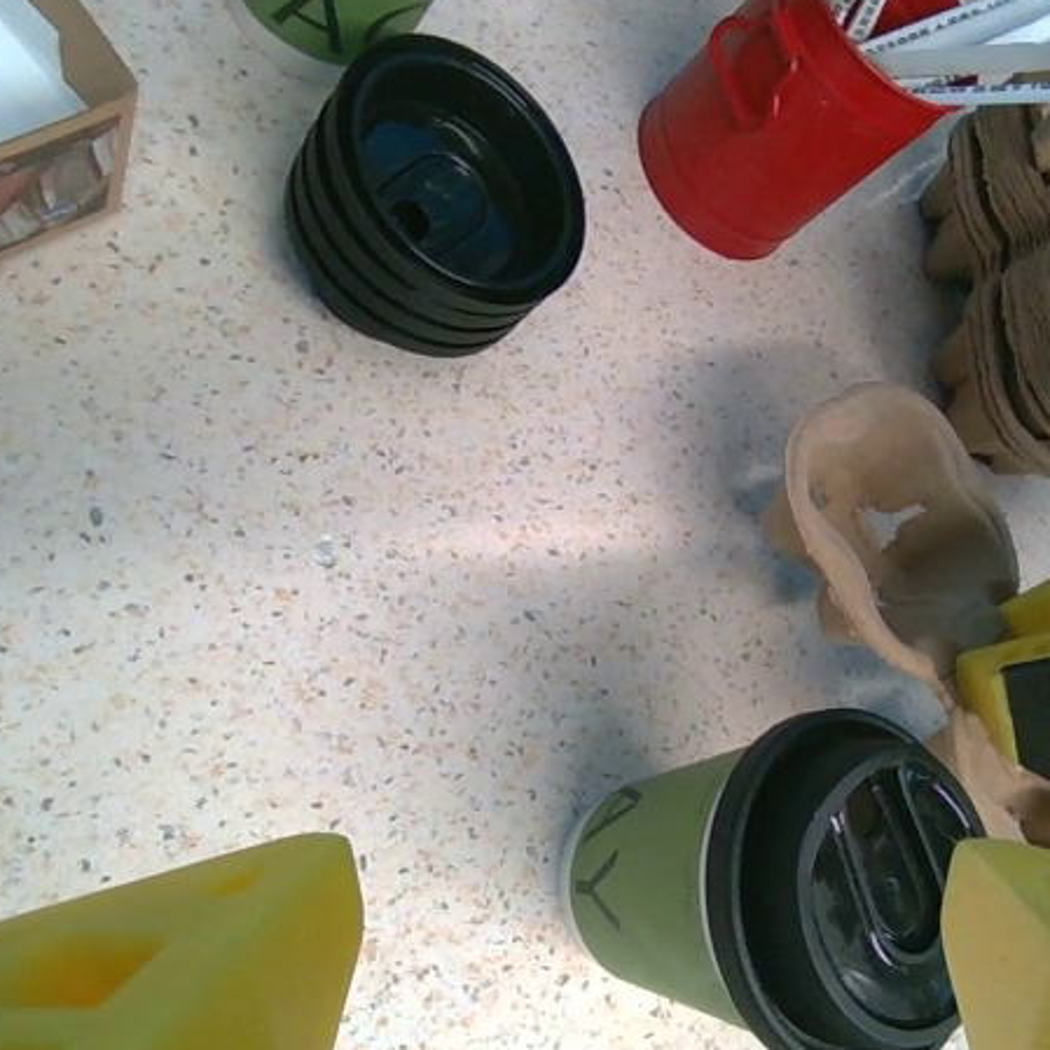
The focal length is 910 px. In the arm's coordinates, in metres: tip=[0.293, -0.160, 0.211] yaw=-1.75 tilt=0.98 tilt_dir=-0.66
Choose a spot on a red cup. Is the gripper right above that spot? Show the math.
Red cup: at (775, 118)
Where the gripper would land: (240, 882)
Offset right in the picture ≈ 0.139 m
Offset up in the picture ≈ 0.281 m
Picture right, in the arm's axes = (cos(yaw), sin(yaw)) = (cos(-1.75), sin(-1.75)) = (-0.178, -0.984)
Picture up, in the arm's axes = (-sin(yaw), cos(yaw)) = (0.984, -0.178)
Move = offset right × picture right + offset up × picture up = 0.139 × (-0.178, -0.984) + 0.281 × (0.984, -0.178) = (0.252, -0.187) m
Target = tip + move = (0.293, -0.160) + (0.252, -0.187) = (0.545, -0.347) m
Distance to move = √(0.252² + (-0.187)²) = 0.314 m
Lined up (within 0.02 m)? 0.314 ≥ 0.02, so no
